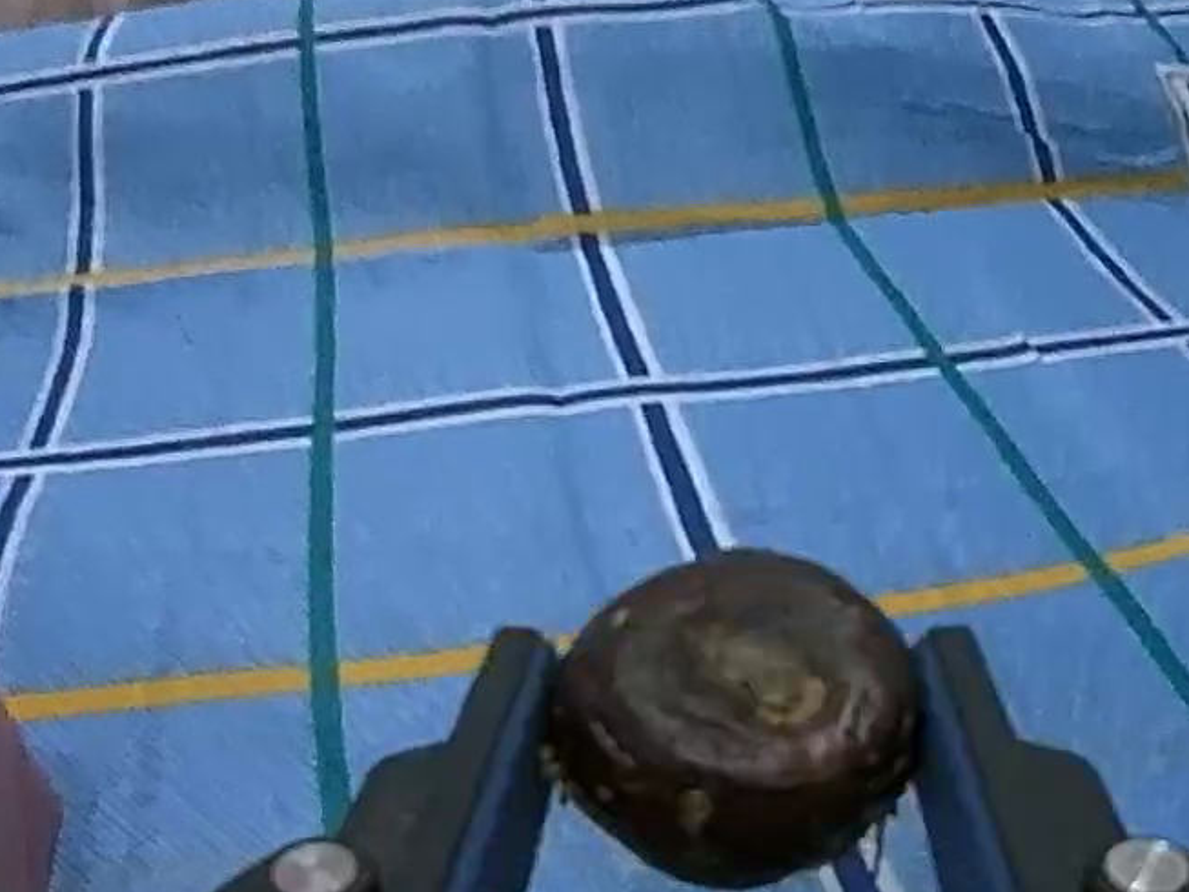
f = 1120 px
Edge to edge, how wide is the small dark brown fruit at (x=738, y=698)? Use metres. around 0.035 metres
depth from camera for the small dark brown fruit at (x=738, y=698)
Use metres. around 0.104 metres
